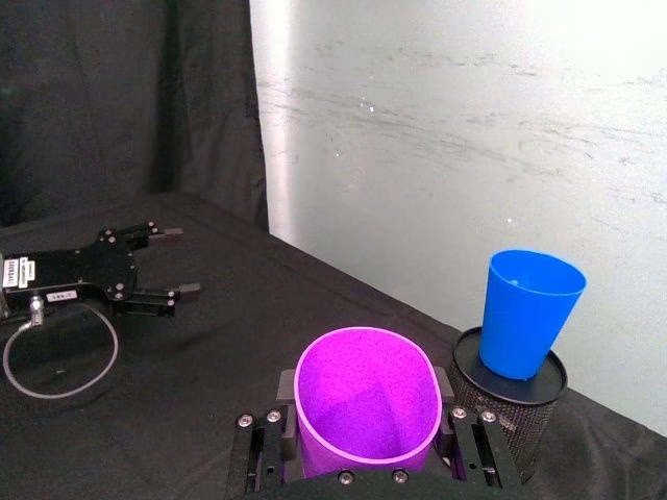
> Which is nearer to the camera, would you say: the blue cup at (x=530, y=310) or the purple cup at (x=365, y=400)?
purple cup
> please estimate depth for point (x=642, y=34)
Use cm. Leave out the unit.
52.2
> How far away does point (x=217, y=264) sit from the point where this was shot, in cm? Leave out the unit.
61.4
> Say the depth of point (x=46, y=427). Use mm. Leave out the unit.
352
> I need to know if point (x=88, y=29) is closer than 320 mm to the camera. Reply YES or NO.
NO
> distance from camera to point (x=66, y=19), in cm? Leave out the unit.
66.5
